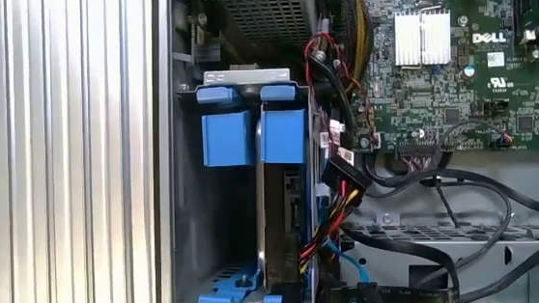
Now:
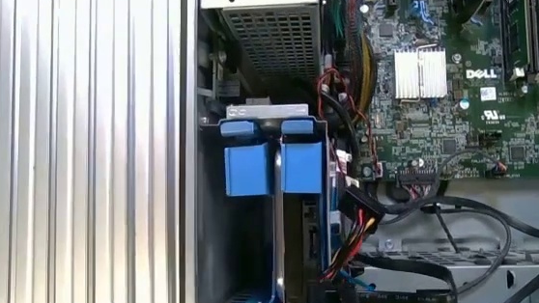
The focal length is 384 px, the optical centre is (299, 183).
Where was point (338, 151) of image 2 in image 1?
[332, 122]
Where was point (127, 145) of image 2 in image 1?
[120, 116]
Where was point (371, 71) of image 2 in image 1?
[366, 35]
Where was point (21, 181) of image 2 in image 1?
[17, 154]
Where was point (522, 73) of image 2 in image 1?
[533, 36]
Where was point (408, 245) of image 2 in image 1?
[406, 219]
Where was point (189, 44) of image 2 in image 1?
[161, 4]
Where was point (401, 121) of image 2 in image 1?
[401, 89]
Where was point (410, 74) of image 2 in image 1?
[411, 39]
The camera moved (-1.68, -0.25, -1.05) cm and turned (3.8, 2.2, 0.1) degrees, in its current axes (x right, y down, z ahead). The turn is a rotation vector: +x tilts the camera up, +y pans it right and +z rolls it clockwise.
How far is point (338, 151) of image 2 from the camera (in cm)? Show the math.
In image 1: (332, 122)
Lens distortion: small
Corrected for the turn = (332, 122) rotated by (-3.8, -2.2, -0.1) degrees = (317, 148)
Disparity in x = 317 − 338 = -21 px
Pixels from centre = 317 − 299 = 18 px
Depth = (focal length × move right − pixels from centre × move ahead) / disparity = (384 × (-1.68) − 18 × (-1.05)) / (-21) = (-645.12 − (-18.9)) / (-21) = -626.22 / (-21) = 29.8 cm
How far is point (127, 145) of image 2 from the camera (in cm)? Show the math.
In image 1: (120, 116)
Lens distortion: small
Corrected for the turn = (120, 116) rotated by (-3.8, -2.2, -0.1) degrees = (103, 141)
Disparity in x = 103 − 127 = -24 px
Pixels from centre = 103 − 299 = -196 px
Depth = (focal length × move right − pixels from centre × move ahead) / disparity = (384 × (-1.68) − (-196) × (-1.05)) / (-24) = (-645.12 − 205.8) / (-24) = -850.92 / (-24) = 35.5 cm
